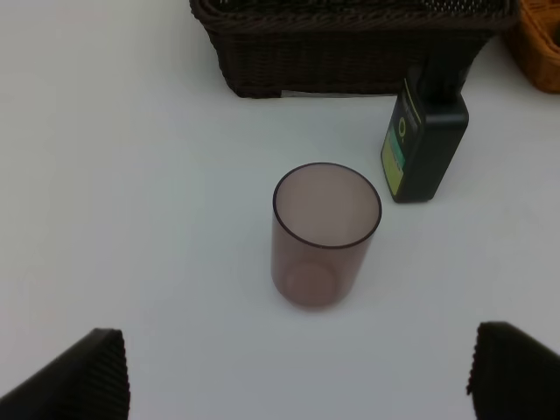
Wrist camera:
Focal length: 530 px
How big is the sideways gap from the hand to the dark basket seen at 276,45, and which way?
0.3 in left.
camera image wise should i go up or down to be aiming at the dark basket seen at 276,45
Up.
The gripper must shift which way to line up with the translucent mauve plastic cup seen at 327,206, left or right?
Right.
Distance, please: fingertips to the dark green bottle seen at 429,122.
~11.9 in.
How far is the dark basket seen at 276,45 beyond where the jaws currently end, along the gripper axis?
~16.1 in.
